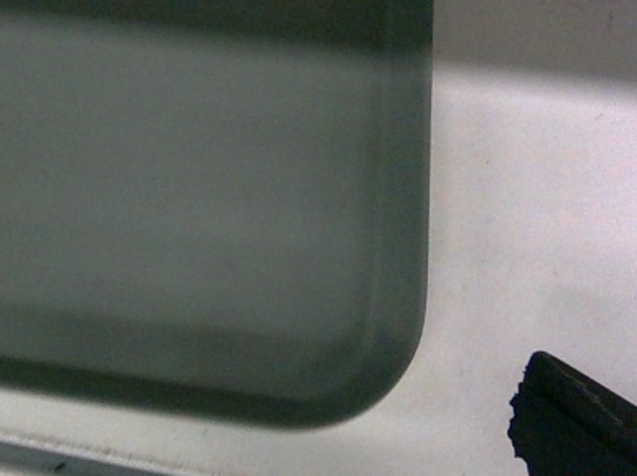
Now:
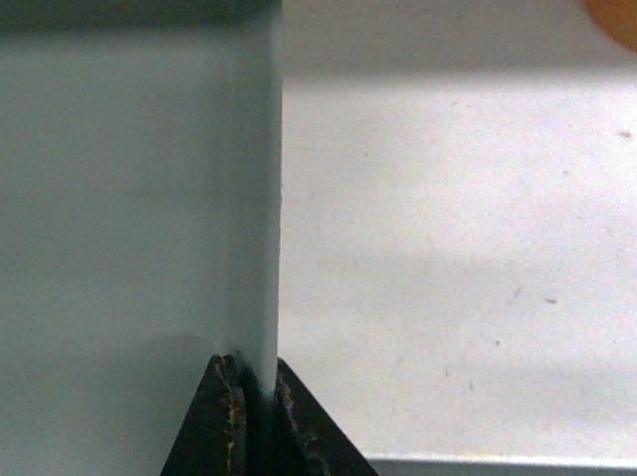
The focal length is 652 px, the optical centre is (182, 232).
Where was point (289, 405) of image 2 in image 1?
on the gripper
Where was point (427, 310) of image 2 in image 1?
hidden
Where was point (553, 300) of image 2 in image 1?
out of view
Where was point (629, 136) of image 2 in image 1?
out of view
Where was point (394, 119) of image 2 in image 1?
[520, 131]
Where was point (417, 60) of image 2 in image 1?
[553, 63]
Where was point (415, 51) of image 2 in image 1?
[551, 51]
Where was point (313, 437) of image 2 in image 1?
on the gripper
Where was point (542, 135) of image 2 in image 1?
out of view
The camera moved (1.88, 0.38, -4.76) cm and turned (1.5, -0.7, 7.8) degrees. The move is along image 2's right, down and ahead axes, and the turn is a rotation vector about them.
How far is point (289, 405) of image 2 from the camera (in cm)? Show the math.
In image 1: it moves with the camera, so can't triangulate
Depth by eye ≈ 8.5 cm
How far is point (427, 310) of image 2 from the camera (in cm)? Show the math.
In image 1: hidden, so can't triangulate
Depth by eye ≈ 20.8 cm
